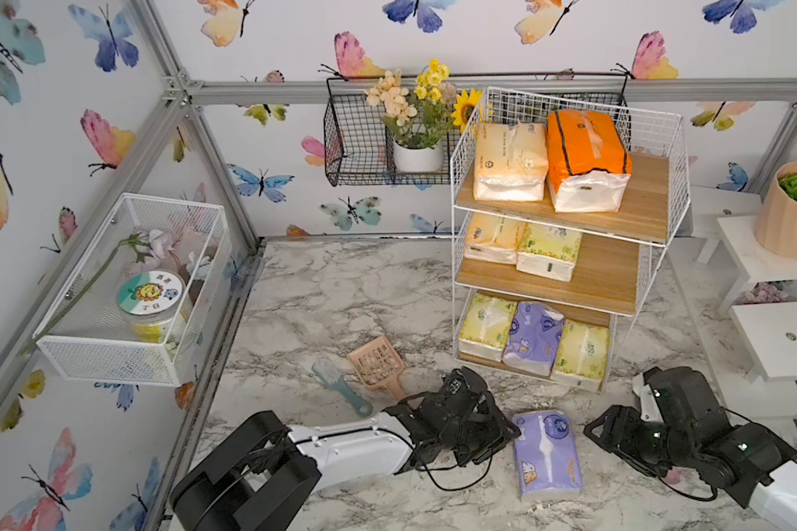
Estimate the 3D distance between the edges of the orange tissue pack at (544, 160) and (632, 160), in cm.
11.6
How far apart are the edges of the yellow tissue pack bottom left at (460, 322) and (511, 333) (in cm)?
10.3
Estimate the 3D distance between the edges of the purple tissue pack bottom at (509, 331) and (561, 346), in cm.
10.5
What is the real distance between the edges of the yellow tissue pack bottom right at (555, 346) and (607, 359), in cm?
10.0
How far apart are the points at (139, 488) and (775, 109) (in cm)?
137.1
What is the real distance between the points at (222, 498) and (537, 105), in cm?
65.8
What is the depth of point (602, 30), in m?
0.894
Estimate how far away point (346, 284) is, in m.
1.151
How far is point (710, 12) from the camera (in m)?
0.873
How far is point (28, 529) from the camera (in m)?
0.648
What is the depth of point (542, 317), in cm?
102.0
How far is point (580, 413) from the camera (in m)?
0.947
